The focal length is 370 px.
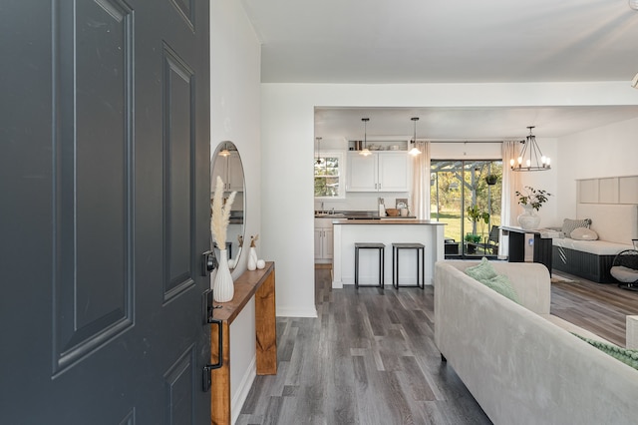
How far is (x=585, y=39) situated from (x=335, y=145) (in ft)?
17.1

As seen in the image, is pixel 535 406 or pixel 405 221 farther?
pixel 405 221

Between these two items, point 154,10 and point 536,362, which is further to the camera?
point 536,362

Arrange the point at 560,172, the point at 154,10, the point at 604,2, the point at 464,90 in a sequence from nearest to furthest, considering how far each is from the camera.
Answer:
the point at 154,10, the point at 604,2, the point at 464,90, the point at 560,172

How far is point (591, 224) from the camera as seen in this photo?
6809 millimetres

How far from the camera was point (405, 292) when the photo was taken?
525 cm

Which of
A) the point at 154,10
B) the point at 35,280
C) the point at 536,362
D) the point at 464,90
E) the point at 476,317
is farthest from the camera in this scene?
the point at 464,90

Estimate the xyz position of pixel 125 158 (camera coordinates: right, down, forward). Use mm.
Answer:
(-368, -103, 703)

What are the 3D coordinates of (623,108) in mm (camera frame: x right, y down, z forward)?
(3613, -1236, 4391)

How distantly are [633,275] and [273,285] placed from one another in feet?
17.6

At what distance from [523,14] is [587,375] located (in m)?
2.55

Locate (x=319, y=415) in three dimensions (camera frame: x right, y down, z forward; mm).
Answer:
(3, 1245, 2271)

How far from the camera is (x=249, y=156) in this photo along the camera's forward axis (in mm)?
2736

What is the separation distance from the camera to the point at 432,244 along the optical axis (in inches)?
227

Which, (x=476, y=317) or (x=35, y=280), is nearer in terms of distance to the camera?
(x=35, y=280)

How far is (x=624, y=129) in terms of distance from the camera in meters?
6.15

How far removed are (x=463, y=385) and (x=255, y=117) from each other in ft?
8.30

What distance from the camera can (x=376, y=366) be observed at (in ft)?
9.59

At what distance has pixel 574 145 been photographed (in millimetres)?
7402

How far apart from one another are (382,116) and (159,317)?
558 centimetres

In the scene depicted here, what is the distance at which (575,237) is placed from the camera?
21.9 feet

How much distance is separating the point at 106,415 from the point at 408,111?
5.45 meters

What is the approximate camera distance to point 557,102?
4.31 m
